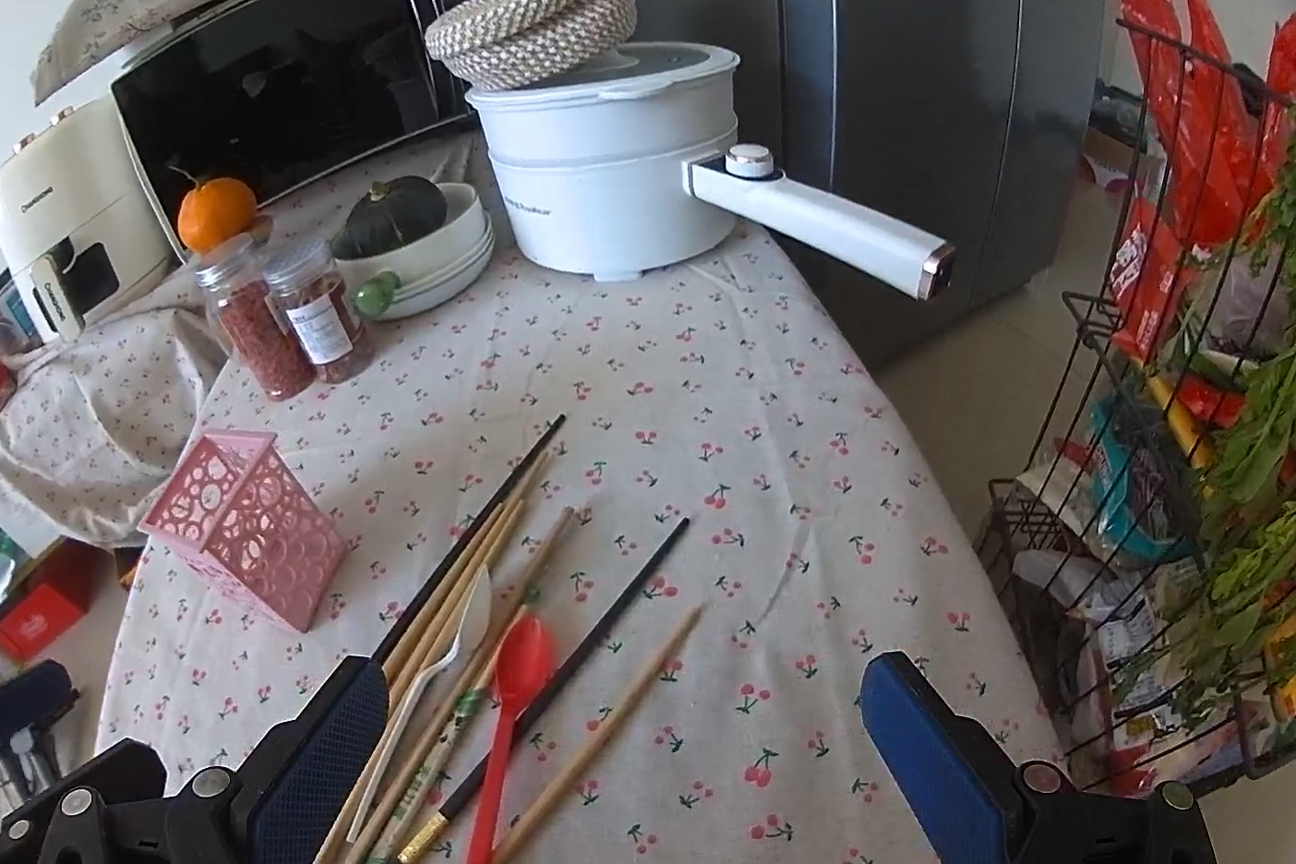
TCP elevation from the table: 130 mm.
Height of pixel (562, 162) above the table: 123 mm.
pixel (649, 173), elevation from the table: 105 mm.
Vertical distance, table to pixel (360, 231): 97 mm.
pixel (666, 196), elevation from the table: 82 mm.
